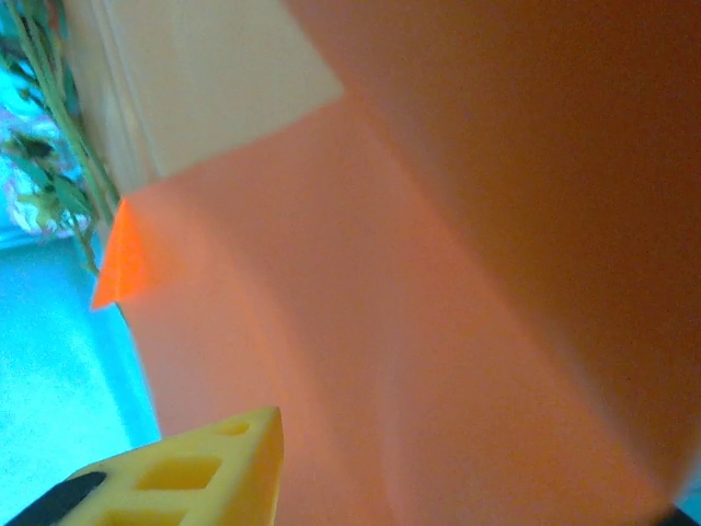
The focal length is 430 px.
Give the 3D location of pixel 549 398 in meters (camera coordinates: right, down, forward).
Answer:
(0.033, 0.022, 0.071)

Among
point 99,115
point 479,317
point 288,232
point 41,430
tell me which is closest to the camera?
point 479,317

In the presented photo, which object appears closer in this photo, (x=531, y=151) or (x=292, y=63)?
(x=531, y=151)

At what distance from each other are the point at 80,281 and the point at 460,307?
0.826 metres

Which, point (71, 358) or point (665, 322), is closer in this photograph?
point (665, 322)

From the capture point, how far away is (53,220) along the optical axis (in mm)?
435

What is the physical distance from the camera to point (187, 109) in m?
0.162

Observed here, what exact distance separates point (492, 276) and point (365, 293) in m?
0.037

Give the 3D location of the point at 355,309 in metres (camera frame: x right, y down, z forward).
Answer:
(0.001, 0.011, 0.108)

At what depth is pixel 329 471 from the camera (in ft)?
0.480

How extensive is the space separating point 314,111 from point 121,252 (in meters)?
0.171

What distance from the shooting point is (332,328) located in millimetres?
120

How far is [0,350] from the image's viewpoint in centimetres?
65.0

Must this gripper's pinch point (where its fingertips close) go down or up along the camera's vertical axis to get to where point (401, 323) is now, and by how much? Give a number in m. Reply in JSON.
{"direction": "up", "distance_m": 0.023}

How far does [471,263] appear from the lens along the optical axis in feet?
0.250

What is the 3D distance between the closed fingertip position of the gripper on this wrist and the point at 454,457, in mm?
28

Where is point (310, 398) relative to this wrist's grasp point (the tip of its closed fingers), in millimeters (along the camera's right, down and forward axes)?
(-14, 8, 49)

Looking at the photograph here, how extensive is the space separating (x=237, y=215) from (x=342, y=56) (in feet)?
0.254

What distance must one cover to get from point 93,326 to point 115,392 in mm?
121

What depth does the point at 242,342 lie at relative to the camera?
0.178 m

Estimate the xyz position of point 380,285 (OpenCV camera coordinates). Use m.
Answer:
(0.007, 0.004, 0.098)

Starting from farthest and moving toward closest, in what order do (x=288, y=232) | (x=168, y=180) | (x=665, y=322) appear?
(x=168, y=180) > (x=288, y=232) > (x=665, y=322)

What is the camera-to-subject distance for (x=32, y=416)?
63.1cm

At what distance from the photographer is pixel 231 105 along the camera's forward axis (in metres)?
0.133

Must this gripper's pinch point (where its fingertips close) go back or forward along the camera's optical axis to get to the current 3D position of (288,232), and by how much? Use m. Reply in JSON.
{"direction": "forward", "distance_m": 0.032}

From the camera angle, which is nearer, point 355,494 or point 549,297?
point 549,297

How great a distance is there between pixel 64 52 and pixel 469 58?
36.2 cm
